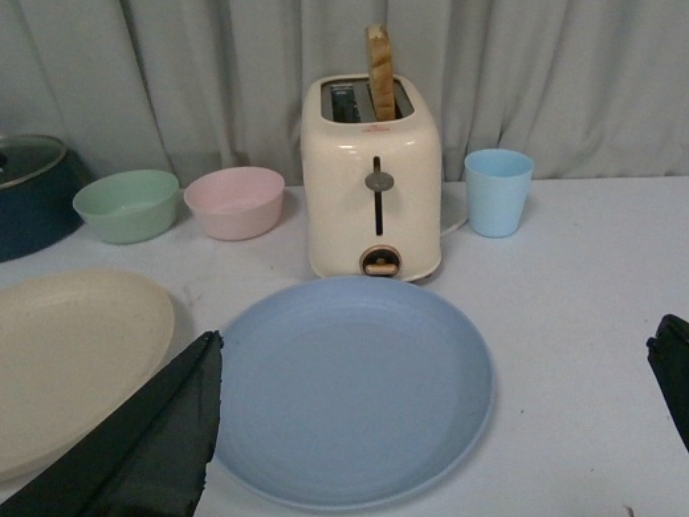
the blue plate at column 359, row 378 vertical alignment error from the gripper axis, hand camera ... 0.26 meters down
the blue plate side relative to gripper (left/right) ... left
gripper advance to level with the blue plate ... 0.23 meters
